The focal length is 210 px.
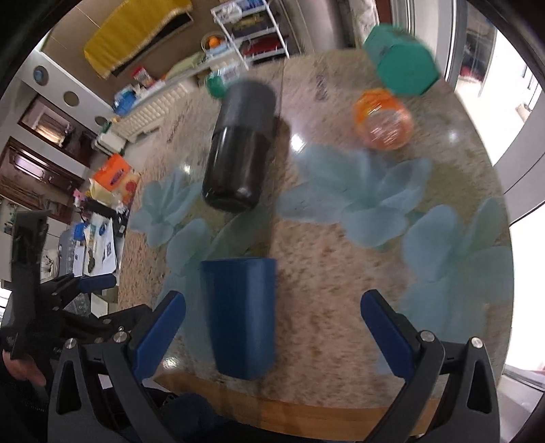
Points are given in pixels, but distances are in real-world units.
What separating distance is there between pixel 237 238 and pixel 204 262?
8.2 cm

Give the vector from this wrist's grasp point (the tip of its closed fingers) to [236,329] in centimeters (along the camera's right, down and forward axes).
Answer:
(-3.4, 4.8, 3.7)

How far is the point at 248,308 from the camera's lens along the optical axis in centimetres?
16.6

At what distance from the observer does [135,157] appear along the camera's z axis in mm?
1887

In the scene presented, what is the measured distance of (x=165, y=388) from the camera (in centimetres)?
23.5

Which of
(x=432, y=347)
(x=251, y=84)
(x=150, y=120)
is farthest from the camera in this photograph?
(x=150, y=120)

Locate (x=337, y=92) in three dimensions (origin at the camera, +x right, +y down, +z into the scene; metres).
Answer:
(0.100, -0.222, 0.271)

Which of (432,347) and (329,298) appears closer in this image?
(432,347)

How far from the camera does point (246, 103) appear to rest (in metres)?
0.225

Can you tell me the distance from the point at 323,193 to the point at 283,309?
0.139 metres

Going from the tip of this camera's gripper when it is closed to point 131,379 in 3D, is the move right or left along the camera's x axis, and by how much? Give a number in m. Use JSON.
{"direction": "left", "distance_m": 0.049}

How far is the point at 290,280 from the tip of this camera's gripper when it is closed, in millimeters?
96

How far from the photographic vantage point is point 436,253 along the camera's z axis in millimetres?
174

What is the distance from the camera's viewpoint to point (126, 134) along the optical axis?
187.1cm

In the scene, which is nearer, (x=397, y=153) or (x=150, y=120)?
(x=397, y=153)

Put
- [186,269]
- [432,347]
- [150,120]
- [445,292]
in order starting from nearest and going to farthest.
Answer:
[432,347] → [445,292] → [186,269] → [150,120]

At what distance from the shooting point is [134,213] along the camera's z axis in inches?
14.26

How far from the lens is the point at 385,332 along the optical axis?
81 millimetres

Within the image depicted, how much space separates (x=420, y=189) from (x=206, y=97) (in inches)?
17.85

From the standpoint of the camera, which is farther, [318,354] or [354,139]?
[354,139]

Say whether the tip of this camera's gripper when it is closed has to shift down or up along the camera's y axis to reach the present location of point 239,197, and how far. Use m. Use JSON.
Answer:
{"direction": "up", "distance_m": 0.073}

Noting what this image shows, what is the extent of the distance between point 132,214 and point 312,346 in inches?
16.05

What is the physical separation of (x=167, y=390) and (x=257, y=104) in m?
0.447

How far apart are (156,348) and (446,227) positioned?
27.2 cm

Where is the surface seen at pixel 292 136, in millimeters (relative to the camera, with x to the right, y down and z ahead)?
(26, -135, 274)

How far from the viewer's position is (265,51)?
3.380 ft

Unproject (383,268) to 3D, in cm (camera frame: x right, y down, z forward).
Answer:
(11.2, 3.8, 19.3)
